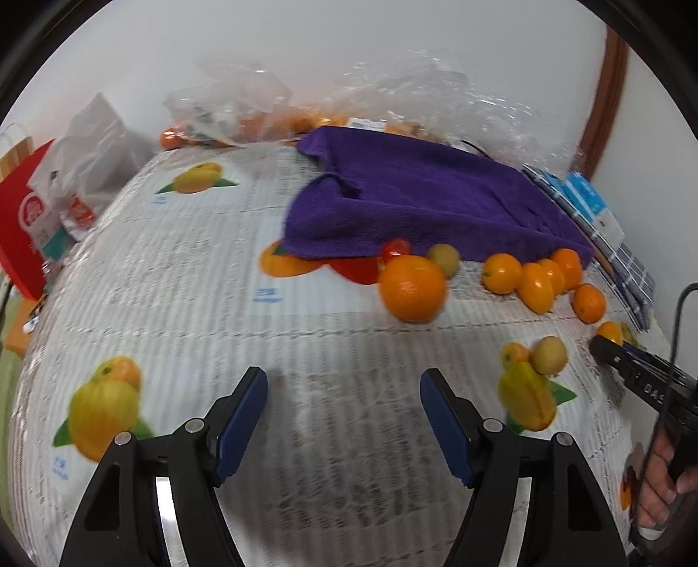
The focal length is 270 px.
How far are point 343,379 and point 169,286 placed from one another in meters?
0.122

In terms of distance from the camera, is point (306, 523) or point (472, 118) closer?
point (306, 523)

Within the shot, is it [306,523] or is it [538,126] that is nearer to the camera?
[306,523]

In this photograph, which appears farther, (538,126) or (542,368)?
(538,126)

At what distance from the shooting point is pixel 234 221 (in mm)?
194

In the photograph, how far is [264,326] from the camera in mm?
140

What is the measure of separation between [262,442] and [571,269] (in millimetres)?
278

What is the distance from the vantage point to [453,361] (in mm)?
142

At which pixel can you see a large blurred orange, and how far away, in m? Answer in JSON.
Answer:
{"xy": [412, 287], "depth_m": 0.140}

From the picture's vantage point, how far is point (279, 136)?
12.93 inches

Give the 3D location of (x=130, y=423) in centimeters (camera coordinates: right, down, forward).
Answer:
(-10.4, 5.9, 8.9)

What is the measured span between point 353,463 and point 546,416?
0.403ft

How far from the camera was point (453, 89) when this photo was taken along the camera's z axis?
1.169 ft

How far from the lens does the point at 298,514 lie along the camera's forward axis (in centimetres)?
8.3

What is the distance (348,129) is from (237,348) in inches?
11.59

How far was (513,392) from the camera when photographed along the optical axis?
0.426 feet

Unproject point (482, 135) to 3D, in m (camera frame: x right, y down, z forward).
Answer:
(0.269, -0.324, 0.397)

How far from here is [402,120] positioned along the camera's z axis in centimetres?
36.4
